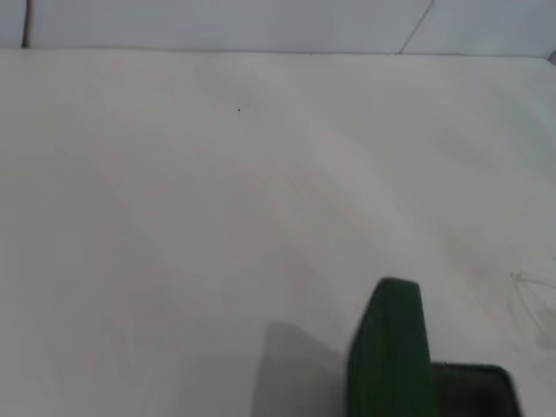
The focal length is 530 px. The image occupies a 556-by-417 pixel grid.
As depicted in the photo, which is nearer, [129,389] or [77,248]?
[129,389]

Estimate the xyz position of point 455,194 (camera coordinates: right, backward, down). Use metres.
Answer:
(0.151, -0.439, -0.014)

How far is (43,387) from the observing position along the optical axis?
0.689ft

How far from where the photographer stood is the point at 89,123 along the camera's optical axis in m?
0.318

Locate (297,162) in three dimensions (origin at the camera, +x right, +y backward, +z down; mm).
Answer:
(18, -379, -35)

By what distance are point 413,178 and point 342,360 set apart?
0.654 feet

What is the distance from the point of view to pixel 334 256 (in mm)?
329

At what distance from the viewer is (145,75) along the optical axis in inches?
14.68

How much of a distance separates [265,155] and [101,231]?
0.137m

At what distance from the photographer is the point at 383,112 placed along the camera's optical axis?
1.584 feet

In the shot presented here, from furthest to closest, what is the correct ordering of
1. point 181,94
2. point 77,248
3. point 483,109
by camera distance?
point 483,109 → point 181,94 → point 77,248

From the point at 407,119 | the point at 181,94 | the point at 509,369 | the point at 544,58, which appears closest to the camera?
the point at 509,369

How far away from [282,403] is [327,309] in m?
0.066

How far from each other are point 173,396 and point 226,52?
297mm

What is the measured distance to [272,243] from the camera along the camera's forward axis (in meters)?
0.314

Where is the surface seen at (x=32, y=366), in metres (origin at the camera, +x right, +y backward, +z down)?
(-0.096, -0.214, 0.062)

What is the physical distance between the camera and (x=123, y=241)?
271 millimetres

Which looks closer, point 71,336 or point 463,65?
point 71,336

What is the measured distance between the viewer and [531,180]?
0.514 meters

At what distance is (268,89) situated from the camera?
42.7 centimetres

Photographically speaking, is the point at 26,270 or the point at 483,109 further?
the point at 483,109

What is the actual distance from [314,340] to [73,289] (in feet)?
0.403

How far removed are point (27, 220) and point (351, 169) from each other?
231 mm
